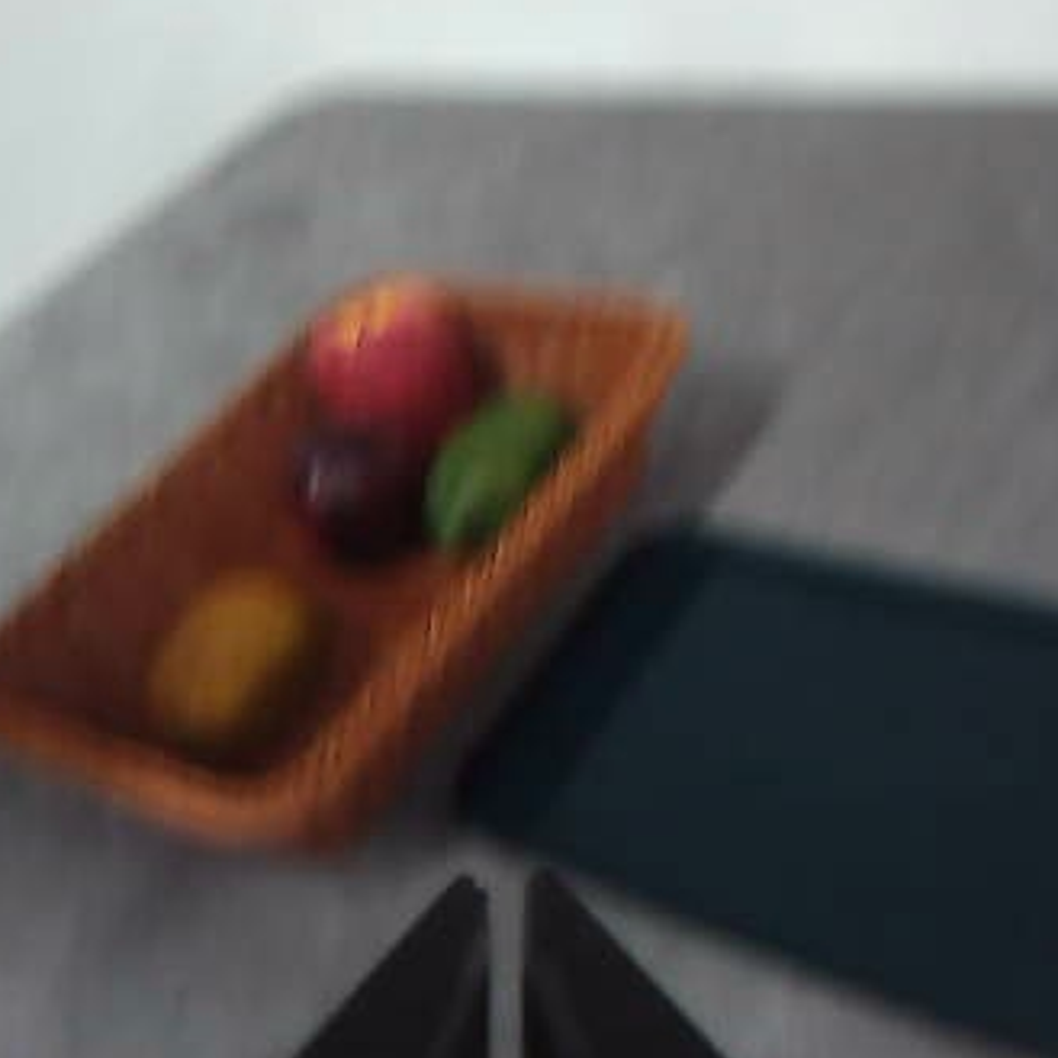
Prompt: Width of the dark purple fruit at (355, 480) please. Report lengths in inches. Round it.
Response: 2

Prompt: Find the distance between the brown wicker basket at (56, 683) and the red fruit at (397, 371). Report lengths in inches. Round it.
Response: 7

